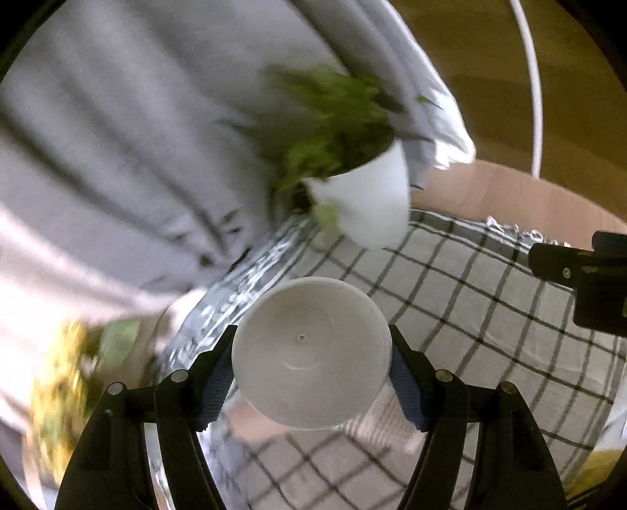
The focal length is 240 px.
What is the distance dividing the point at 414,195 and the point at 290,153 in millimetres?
271

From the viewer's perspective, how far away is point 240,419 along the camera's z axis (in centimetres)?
21.9

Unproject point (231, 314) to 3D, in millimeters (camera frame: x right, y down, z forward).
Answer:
(-139, 86, 401)

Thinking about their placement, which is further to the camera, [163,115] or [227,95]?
[227,95]

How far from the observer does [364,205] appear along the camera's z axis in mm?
278

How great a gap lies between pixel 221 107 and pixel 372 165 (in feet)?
0.87

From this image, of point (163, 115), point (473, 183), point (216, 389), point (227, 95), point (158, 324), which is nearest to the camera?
point (216, 389)

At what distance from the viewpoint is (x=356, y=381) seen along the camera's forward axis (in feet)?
0.29

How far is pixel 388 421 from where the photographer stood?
6.50 inches

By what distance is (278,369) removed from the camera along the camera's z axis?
0.09m

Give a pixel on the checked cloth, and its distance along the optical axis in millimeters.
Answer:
(470,314), 232 millimeters

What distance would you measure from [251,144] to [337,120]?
0.620 feet

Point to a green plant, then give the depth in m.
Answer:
(364, 200), 0.271 m

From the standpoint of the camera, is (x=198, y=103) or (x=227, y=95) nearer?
(x=198, y=103)

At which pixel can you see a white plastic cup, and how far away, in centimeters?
(311, 353), 9.2 centimeters

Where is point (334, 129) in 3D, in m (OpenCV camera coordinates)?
(0.028, -0.162, 0.252)

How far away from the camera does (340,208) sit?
28.9 cm

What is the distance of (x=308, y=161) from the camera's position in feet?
0.77

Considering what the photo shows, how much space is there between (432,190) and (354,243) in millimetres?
181

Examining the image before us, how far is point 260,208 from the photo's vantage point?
1.228 feet
